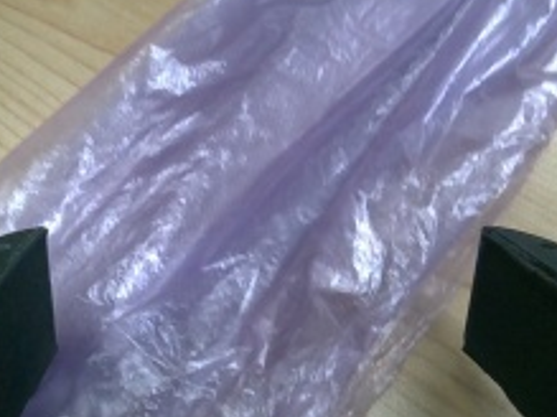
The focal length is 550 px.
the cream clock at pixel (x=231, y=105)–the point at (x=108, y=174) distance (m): not in the image
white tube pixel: white tube not found
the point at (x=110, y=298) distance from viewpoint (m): 0.111
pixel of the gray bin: gray bin not visible
